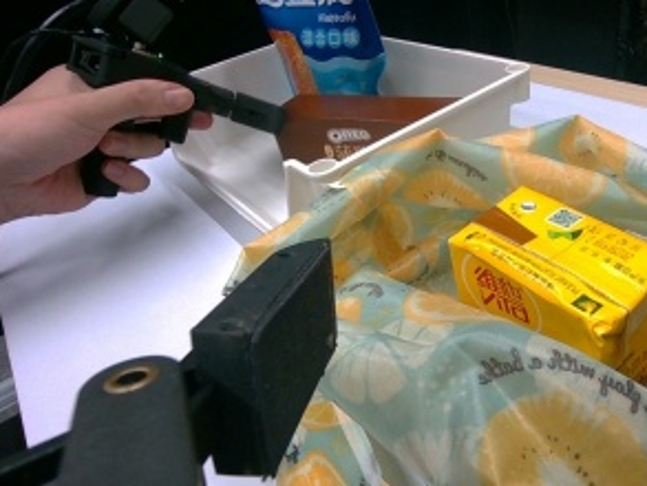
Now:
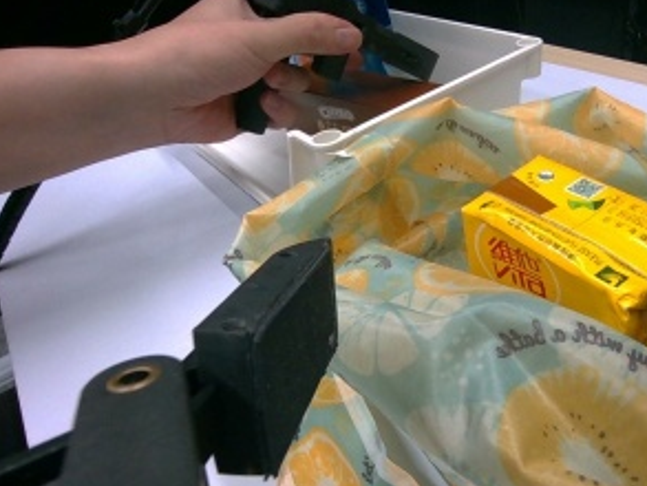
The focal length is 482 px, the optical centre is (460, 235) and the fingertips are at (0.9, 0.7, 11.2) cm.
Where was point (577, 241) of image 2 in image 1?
[555, 270]
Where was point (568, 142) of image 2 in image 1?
[553, 169]
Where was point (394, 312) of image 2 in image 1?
[383, 342]
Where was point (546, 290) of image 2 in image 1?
[529, 316]
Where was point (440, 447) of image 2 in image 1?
[426, 470]
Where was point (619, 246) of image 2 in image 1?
[595, 275]
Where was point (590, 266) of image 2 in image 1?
[567, 294]
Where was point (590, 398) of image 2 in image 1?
[565, 422]
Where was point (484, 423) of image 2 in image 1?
[466, 447]
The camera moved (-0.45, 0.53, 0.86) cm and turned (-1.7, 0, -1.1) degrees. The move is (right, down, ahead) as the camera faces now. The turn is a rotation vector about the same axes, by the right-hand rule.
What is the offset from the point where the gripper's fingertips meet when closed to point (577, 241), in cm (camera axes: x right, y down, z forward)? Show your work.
Same point in image 1: (555, 270)
Lens distortion: small
With the camera's turn undone = (555, 270) rotated by (1.7, 0, 1.1) degrees = (554, 257)
Disparity in x = 554 − 577 = -23 px
Pixels from centre = 554 − 460 = 94 px
Depth = (focal length × move right − pixels from centre × move ahead) / disparity = (482 × (-0.45) − 94 × 0.86) / (-23) = (-216.9 − 80.84) / (-23) = -297.74 / (-23) = 12.9 cm
Right of the camera = (x − centre x) × depth / focal length = (577 − 460) × 12.9 / 482 = 3.1 cm
Down from the camera = (y − centre y) × depth / focal length = (241 − 235) × 12.9 / 482 = 0.2 cm
Offset = (right, down, depth) − fingertips = (3.1, 0.2, 12.9) − (0.9, 0.7, 11.2) = (2.2, -0.5, 1.7) cm
Between the fingers? no
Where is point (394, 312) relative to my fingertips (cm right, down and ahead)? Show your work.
Same point in image 1: (383, 342)
Lens distortion: small
With the camera's turn undone = (383, 342) rotated by (1.7, 0, 1.1) degrees = (382, 326)
Disparity in y = 326 − 312 = 14 px
Pixels from centre = 326 − 235 = 91 px
Depth = (focal length × move down − pixels from centre × move ahead) / disparity = (482 × 0.53 − 91 × 0.86) / 14 = (255.46 − 78.26) / 14 = 177.2 / 14 = 12.7 cm
Right of the camera = (x − centre x) × depth / focal length = (394 − 460) × 12.7 / 482 = -1.7 cm
Down from the camera = (y − centre y) × depth / focal length = (312 − 235) × 12.7 / 482 = 2.0 cm
Offset = (right, down, depth) − fingertips = (-1.7, 2.0, 12.7) − (0.9, 0.7, 11.2) = (-2.6, 1.3, 1.5) cm
Between the fingers? maybe
